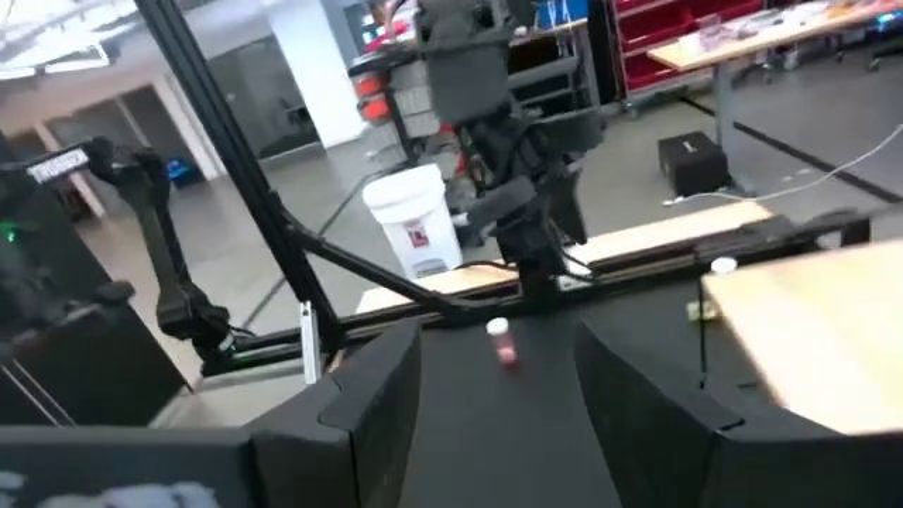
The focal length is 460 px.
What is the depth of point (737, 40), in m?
2.187
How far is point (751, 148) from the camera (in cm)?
290.3
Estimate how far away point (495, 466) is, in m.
0.491
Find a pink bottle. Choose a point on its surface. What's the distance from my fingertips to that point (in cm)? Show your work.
Where the fingertips would meet: pixel (497, 334), depth ≈ 10.9 cm
Pink bottle: pixel (497, 343), depth ≈ 61.9 cm
Ahead = object depth - fingertip depth = 61.9 - 10.9 = 51.0 cm
Right of the fingertips ≈ 4.9 cm
Down from the fingertips ≈ 9.9 cm
Straight-line distance = sqrt(ahead^2 + right^2 + down^2) = sqrt(51.0^2 + 4.9^2 + 9.9^2) = 52.2 cm
